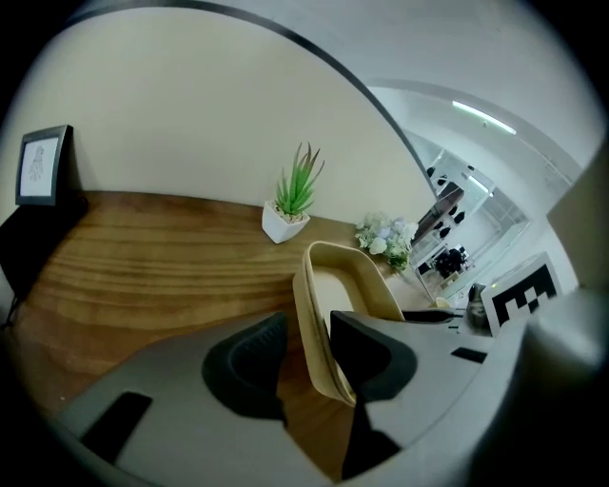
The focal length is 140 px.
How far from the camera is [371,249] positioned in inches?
12.62

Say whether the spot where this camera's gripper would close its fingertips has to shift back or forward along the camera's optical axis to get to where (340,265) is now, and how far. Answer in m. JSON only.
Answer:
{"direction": "forward", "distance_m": 0.063}

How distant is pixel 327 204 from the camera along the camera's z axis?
0.31 metres

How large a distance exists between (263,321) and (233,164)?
0.679ft

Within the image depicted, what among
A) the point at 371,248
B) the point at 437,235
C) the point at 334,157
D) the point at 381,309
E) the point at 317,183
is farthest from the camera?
the point at 437,235

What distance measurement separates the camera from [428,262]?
2.48 m

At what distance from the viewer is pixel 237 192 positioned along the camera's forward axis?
0.21m

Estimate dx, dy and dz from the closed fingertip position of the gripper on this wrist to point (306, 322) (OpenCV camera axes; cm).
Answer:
(-0.8, 1.4, 0.0)

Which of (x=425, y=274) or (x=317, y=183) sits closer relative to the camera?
(x=317, y=183)

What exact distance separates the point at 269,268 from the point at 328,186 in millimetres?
202

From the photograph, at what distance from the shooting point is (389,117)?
0.20m

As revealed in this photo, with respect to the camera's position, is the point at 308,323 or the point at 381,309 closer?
the point at 308,323

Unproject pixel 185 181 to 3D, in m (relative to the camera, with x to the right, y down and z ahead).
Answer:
(-0.177, -0.088, 0.163)

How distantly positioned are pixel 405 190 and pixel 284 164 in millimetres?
390

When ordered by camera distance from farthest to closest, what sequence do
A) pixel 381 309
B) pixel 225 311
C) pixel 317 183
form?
1. pixel 317 183
2. pixel 381 309
3. pixel 225 311

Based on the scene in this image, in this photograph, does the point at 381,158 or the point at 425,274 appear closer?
the point at 381,158

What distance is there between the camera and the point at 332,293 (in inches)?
5.97

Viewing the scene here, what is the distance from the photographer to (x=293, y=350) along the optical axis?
118 millimetres

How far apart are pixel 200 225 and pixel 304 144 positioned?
0.632 ft

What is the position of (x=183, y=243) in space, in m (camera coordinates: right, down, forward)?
(-0.140, 0.002, 0.134)

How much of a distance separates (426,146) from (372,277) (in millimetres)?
3876

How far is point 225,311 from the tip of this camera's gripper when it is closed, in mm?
83

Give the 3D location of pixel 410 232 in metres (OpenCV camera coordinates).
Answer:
(0.267, -0.024, 0.323)

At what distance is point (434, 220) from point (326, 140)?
50.21 inches

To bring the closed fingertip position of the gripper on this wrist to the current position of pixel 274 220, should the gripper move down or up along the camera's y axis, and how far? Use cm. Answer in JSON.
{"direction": "up", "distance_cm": 8.1}

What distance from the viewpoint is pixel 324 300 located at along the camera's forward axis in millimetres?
145

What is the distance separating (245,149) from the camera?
0.17 meters
